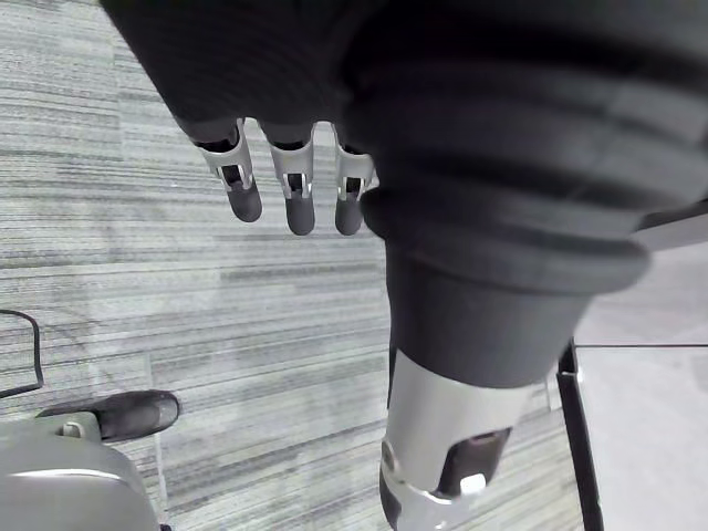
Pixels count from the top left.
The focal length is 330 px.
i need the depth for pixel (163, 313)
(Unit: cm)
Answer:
54.8 centimetres.
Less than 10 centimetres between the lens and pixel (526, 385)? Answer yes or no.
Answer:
Yes.
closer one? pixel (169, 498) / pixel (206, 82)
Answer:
Pixel (206, 82).
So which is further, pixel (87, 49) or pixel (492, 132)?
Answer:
Pixel (87, 49).
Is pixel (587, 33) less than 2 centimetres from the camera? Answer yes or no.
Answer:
No.
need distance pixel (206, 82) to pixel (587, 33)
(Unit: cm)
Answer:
7.2 centimetres.
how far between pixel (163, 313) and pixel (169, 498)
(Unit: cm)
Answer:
29.1 centimetres.
